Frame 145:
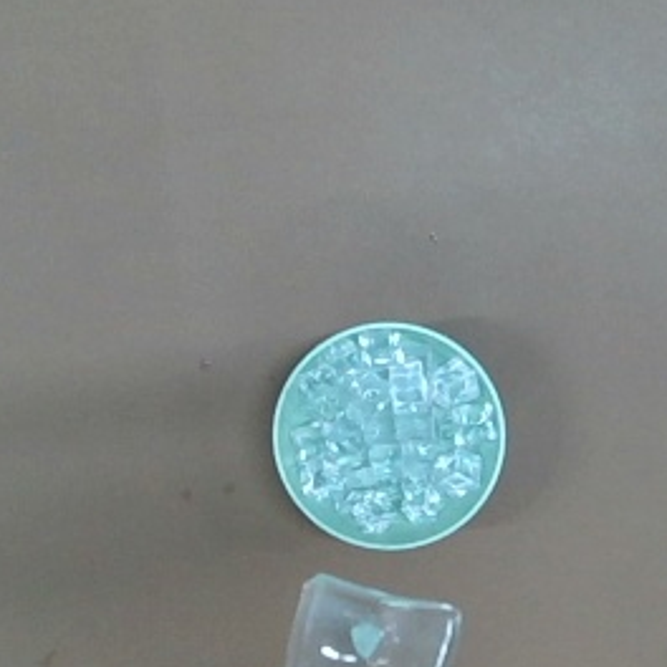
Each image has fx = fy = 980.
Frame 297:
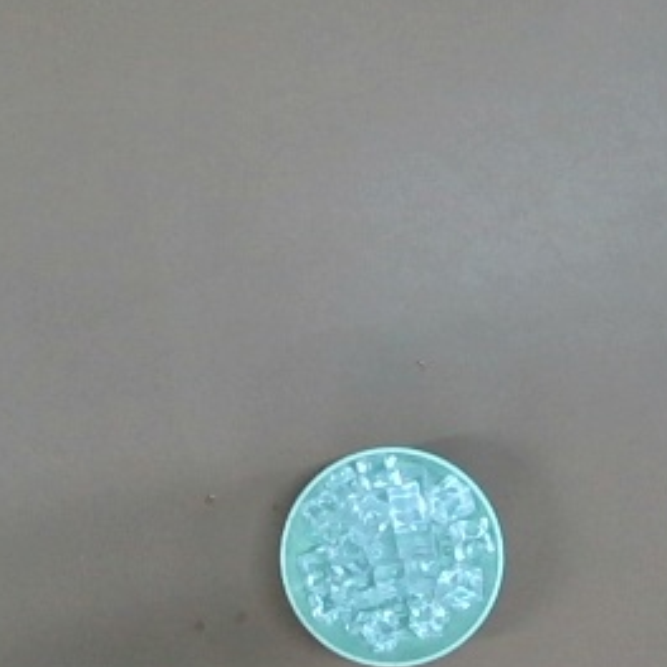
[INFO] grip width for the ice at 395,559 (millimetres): 116
